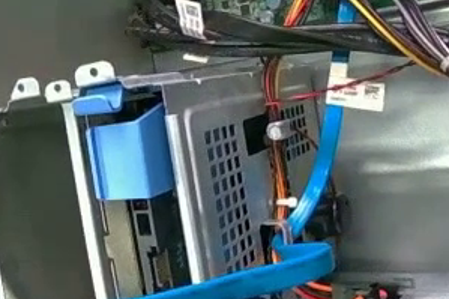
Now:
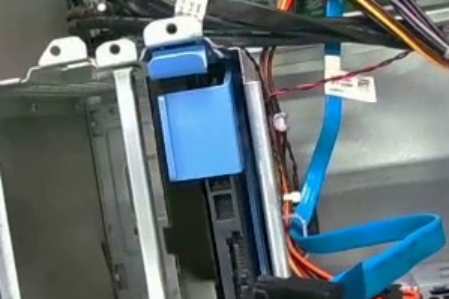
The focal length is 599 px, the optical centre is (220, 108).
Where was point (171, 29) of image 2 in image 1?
[94, 72]
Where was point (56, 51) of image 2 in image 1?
[21, 88]
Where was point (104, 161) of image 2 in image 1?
hidden
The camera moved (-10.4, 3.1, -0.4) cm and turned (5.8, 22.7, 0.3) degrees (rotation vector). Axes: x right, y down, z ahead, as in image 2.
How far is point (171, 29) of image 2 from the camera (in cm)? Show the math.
Match in image 1: (94, 72)
Lens distortion: small
With the camera's turn undone = (94, 72) rotated by (-5.8, -22.7, -0.3) degrees = (-193, 134)
Disparity in x = -193 - 171 = -364 px
Pixels from centre = -193 - 220 = -413 px
Depth = (focal length * move right - pixels from centre * move ahead) / disparity = (599 * (-10.4) - (-413) * (-0.4)) / (-364) = (-6229.6 - 165.2) / (-364) = -6394.8 / (-364) = 17.6 cm
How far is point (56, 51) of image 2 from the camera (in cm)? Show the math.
Match in image 1: (21, 88)
Lens distortion: small
With the camera's turn undone = (21, 88) rotated by (-5.8, -22.7, -0.3) degrees = (-303, 154)
Disparity in x = -303 - 56 = -359 px
Pixels from centre = -303 - 220 = -523 px
Depth = (focal length * move right - pixels from centre * move ahead) / disparity = (599 * (-10.4) - (-523) * (-0.4)) / (-359) = (-6229.6 - 209.2) / (-359) = -6438.8 / (-359) = 17.9 cm
